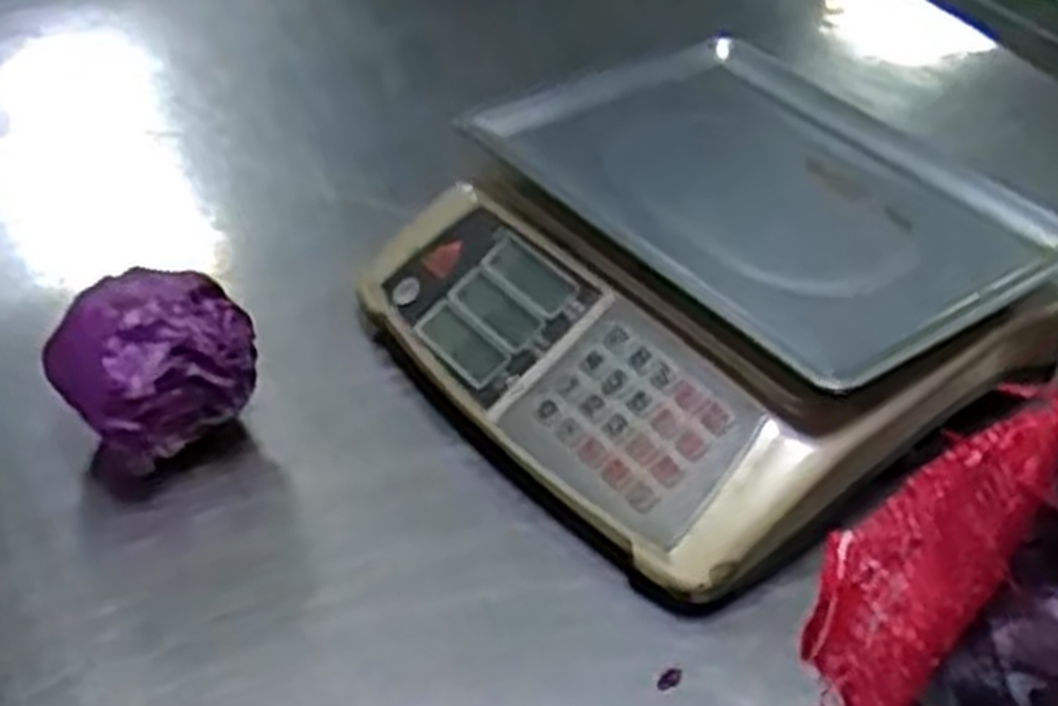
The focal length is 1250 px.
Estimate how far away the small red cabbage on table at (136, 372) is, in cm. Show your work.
Edges: (83, 422), (238, 303)
Actual size ≈ 11.2 cm
Size in pixels = √((238 − 83)² + (422 − 303)²) = 195 px
Depth = focal length × actual size ÷ size in pixels = 1250 × 11.2 ÷ 195 = 71.8 cm
